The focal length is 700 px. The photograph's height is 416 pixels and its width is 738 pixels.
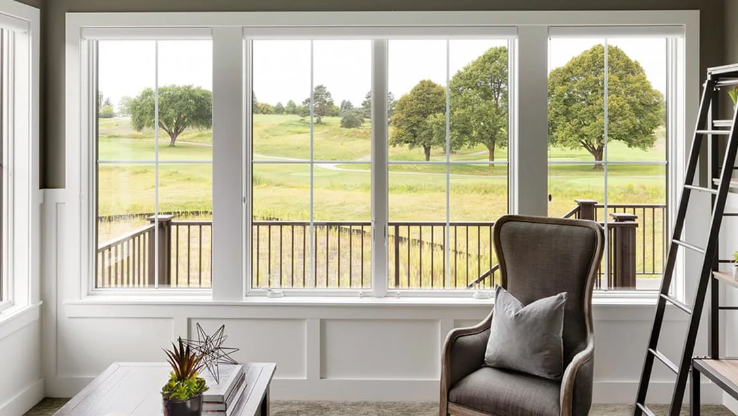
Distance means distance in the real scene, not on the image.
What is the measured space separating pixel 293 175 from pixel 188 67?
911mm

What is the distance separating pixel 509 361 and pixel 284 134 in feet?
6.30

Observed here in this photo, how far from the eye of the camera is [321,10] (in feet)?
13.5

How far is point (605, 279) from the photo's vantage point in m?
4.31

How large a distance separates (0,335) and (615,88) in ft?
12.2

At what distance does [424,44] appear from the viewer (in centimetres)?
423

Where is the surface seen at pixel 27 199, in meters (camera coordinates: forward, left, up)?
(4.00, 1.95, 0.05)

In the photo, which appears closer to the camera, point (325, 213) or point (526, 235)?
point (526, 235)

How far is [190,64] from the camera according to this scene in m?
4.28

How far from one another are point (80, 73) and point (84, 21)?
0.99 feet

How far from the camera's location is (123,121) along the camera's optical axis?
431cm

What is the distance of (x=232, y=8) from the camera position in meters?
4.14

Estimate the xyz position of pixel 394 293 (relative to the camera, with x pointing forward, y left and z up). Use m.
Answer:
(4.33, -0.16, -0.53)

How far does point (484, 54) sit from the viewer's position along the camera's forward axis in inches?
167

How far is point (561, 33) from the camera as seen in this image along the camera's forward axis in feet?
13.5

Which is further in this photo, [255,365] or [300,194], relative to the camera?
[300,194]

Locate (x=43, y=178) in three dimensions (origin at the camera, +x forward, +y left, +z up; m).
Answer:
(4.21, 1.95, 0.18)

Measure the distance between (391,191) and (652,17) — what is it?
1.81m

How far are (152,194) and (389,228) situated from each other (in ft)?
4.84

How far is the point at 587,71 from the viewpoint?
4.22 meters
